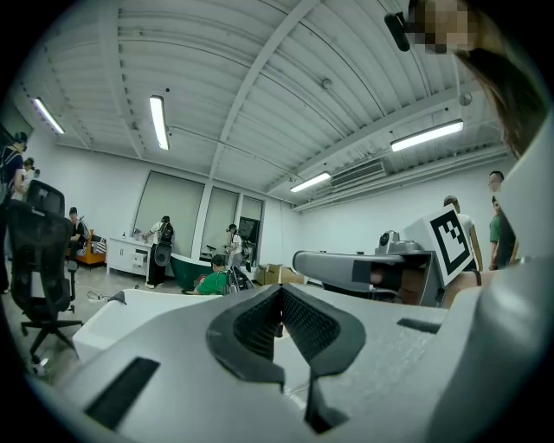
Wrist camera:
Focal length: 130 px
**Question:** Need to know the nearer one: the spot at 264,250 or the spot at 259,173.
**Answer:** That would be the spot at 259,173.

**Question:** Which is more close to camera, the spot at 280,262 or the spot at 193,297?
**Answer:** The spot at 193,297 is nearer the lens.

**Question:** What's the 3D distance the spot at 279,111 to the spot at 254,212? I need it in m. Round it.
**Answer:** It comes to 3.0 metres.

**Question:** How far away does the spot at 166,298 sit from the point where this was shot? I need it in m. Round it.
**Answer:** Depth: 0.8 metres.

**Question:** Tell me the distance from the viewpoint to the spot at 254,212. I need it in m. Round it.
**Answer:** Close to 4.1 metres.

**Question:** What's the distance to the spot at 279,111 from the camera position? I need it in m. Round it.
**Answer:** About 1.6 metres.

